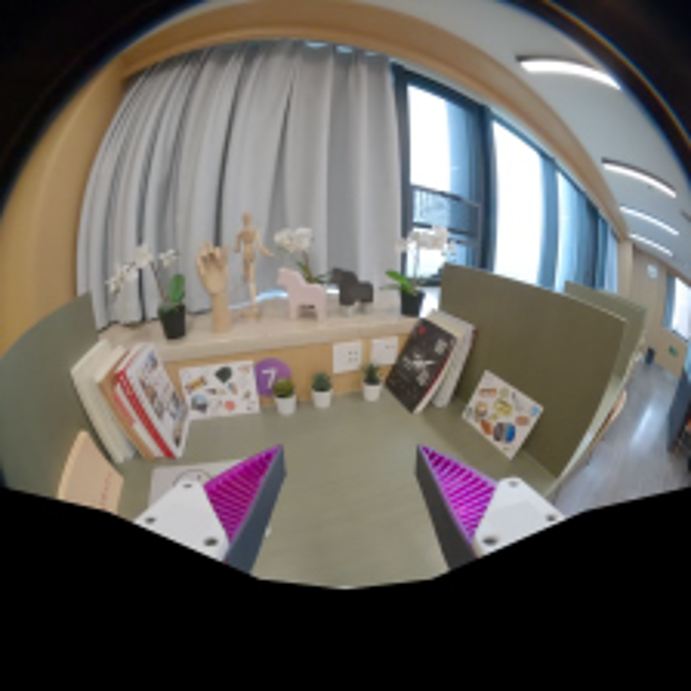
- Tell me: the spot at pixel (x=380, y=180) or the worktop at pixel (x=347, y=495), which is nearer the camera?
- the worktop at pixel (x=347, y=495)
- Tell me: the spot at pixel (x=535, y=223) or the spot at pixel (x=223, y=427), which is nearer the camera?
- the spot at pixel (x=223, y=427)
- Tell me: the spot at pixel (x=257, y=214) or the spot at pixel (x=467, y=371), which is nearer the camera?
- the spot at pixel (x=467, y=371)
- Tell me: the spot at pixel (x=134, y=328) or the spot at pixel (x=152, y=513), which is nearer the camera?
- the spot at pixel (x=152, y=513)
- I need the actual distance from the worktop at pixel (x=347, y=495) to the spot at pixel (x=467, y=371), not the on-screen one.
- roughly 19.5 in
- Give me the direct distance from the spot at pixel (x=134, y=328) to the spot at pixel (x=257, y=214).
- roughly 24.6 in
